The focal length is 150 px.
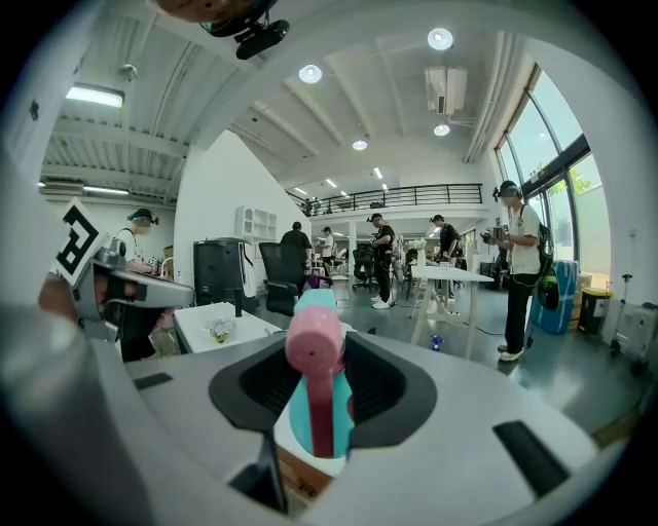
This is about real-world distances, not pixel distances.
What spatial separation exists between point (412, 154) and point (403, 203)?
183.1cm

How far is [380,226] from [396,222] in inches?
135.24

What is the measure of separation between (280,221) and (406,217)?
13.219ft

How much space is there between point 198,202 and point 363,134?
5.936 meters

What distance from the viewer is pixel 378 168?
534.6 centimetres

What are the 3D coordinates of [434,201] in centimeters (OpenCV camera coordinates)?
(356.0, -191.6, 444.5)

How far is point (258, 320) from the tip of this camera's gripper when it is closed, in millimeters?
869

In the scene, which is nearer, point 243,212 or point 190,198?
point 190,198

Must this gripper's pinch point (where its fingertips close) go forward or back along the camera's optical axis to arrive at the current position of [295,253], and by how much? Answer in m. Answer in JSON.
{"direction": "forward", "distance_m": 1.522}

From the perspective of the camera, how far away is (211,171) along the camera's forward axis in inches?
85.71

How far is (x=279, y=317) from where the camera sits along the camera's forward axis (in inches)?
75.33

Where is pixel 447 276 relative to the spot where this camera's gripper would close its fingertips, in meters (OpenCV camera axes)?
(0.825, 0.072, 0.799)

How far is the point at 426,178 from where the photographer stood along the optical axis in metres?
4.442

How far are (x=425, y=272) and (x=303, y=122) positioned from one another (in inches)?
249.60

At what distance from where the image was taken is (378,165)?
5038mm

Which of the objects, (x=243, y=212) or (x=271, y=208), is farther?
(x=271, y=208)

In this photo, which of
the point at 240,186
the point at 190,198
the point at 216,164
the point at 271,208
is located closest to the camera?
the point at 190,198

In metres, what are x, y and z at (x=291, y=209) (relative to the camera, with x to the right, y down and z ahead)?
(-1.057, -1.422, 4.242)

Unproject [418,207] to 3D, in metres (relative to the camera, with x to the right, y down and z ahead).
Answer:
(2.979, -1.708, 4.542)

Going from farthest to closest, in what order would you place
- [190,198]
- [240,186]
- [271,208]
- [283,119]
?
[283,119] > [271,208] > [240,186] > [190,198]

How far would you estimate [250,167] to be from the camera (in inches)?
116.56

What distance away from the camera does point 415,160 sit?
4457mm

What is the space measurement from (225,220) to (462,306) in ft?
15.204

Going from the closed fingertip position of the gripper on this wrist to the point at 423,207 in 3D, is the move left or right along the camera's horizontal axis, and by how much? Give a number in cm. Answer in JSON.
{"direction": "right", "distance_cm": 310.4}

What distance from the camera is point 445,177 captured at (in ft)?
13.464

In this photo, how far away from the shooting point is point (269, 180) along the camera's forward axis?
3486 mm
